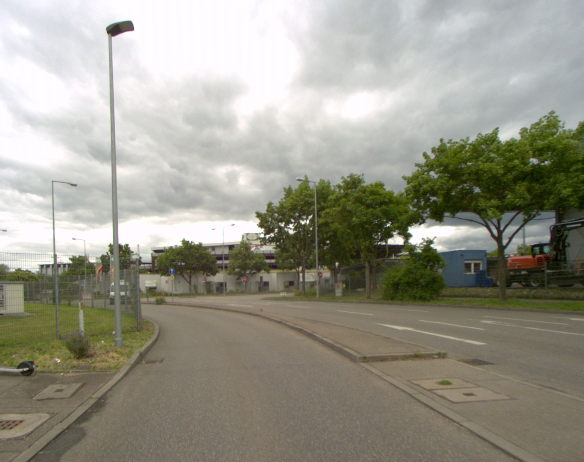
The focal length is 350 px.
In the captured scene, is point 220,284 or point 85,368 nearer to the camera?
point 85,368

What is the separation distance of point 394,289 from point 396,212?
5814mm

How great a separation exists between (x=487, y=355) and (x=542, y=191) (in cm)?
1299

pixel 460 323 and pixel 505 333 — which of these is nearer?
pixel 505 333

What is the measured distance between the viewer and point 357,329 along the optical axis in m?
12.2

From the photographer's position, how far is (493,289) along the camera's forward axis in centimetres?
2612

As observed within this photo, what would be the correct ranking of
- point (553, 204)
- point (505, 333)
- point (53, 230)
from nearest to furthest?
point (505, 333) < point (553, 204) < point (53, 230)

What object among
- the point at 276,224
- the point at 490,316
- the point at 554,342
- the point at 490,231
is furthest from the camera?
the point at 276,224

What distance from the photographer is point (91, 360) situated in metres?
6.70

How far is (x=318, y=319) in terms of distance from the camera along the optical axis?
15871 millimetres

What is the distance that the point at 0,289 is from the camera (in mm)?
15843

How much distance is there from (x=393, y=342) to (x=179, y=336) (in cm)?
714

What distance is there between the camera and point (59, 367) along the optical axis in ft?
20.7

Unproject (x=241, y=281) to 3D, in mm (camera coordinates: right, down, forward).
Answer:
(-11304, 10757, 73102)

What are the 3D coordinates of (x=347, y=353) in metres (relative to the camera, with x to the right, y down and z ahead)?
(1.20, 2.72, 7.56)

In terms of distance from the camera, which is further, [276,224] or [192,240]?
[192,240]

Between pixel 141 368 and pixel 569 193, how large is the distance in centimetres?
1794

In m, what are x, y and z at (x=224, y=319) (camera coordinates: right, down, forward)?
(-3.38, 4.33, 16.31)

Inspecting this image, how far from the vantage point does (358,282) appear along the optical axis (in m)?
41.0

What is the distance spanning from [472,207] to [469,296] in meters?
9.81

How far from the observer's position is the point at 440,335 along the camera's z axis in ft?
35.0

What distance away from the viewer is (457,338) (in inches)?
395

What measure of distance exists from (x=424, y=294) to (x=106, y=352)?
2031cm
